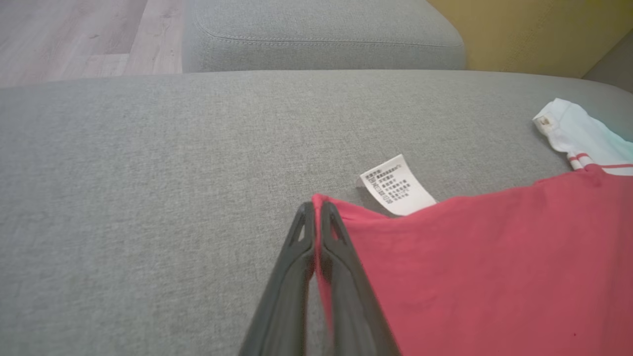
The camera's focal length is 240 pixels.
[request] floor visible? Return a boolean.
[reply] true
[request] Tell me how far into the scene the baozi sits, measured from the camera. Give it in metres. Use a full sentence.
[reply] I can't find the baozi in this picture.
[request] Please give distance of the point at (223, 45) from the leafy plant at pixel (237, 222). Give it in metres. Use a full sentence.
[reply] I'd need a view that shows the leafy plant, and this one doesn't.
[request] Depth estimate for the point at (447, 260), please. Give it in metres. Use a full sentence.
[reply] Along the camera's viewing axis, the point at (447, 260) is 0.135 meters out.
